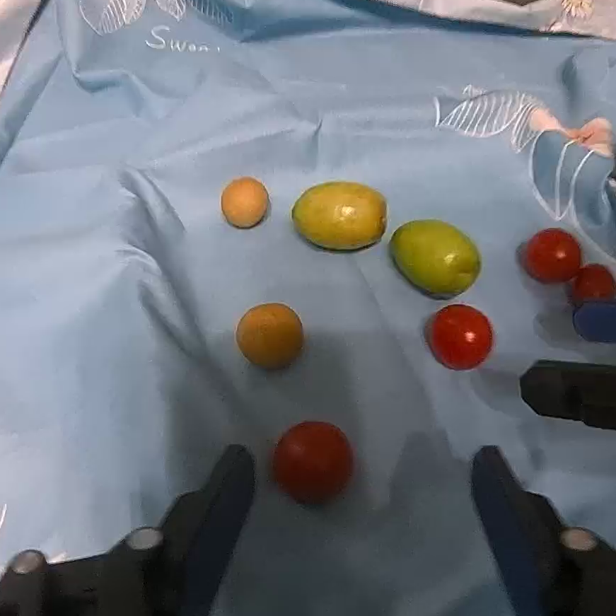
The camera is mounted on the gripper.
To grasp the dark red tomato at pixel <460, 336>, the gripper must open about 1.1 inches.
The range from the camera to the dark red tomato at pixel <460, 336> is 6.8 inches.
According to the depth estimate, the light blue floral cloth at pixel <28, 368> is 5.9 inches from the camera.
